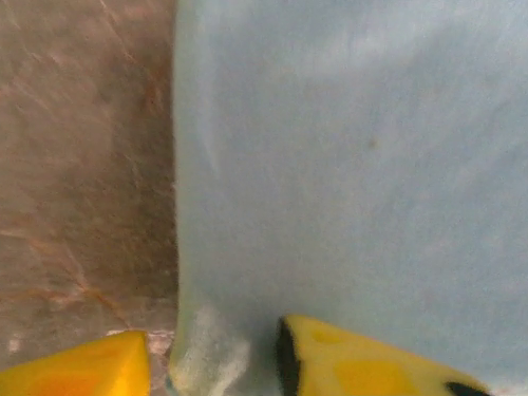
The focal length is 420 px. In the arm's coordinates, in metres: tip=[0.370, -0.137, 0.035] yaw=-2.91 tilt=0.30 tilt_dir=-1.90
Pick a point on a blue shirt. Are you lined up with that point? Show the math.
Blue shirt: at (214, 375)
Spot straight below the gripper: (203, 306)
Offset right in the picture ≈ 0.003 m
Offset up in the picture ≈ -0.018 m
Picture right, in the arm's axes = (cos(yaw), sin(yaw)) = (cos(-2.91), sin(-2.91)) = (-0.973, -0.230)
Picture up, in the arm's axes = (-sin(yaw), cos(yaw)) = (0.230, -0.973)
Move = offset right × picture right + offset up × picture up = 0.003 × (-0.973, -0.230) + (-0.018) × (0.230, -0.973) = (-0.007, 0.017) m
Target = tip + move = (0.370, -0.137) + (-0.007, 0.017) = (0.363, -0.120) m
Distance to move = √((-0.007)² + 0.017²) = 0.018 m
Lined up (within 0.02 m)? 0.018 < 0.02, so yes
